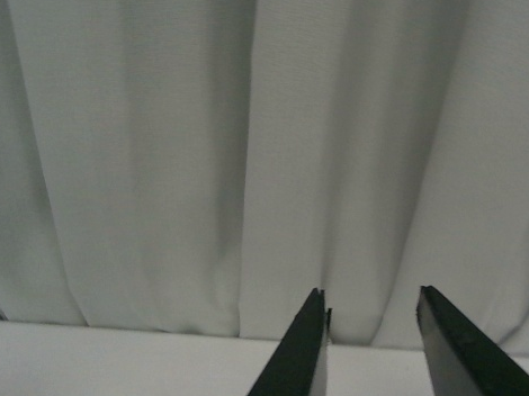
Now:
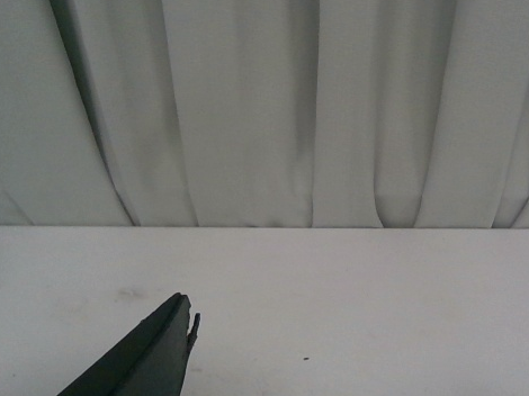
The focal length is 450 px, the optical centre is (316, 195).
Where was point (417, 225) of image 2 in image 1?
[374, 344]
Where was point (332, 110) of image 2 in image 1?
[267, 208]
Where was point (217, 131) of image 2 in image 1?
[104, 217]
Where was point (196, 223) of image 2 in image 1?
[84, 322]
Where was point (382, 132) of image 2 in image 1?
[336, 236]
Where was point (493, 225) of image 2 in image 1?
hidden
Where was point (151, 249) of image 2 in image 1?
[9, 359]
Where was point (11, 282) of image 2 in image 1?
out of view
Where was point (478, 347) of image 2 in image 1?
out of view
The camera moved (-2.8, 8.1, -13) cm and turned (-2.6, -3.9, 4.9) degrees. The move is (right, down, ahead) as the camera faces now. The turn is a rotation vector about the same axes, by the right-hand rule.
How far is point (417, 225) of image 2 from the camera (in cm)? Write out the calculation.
In image 1: (374, 344)
Lens distortion: small
With the camera's turn undone = (374, 344) rotated by (2.6, 3.9, -4.9) degrees = (416, 317)
Parallax in y = 317 - 225 = 92 px
Pixels from centre = 317 - 195 = 122 px
Depth = (focal length · move down - pixels from centre · move ahead) / parallax = (450 · 8.1 - 122 · (-13)) / 92 = (3645 - (-1586)) / 92 = 5231 / 92 = 56.9 cm
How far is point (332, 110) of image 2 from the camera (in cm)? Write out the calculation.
In image 1: (267, 208)
Lens distortion: small
With the camera's turn undone = (267, 208) rotated by (2.6, 3.9, -4.9) degrees = (298, 190)
Parallax in y = 190 - 110 = 80 px
Pixels from centre = 190 - 195 = -5 px
Depth = (focal length · move down - pixels from centre · move ahead) / parallax = (450 · 8.1 - (-5) · (-13)) / 80 = (3645 - 65) / 80 = 3580 / 80 = 44.8 cm
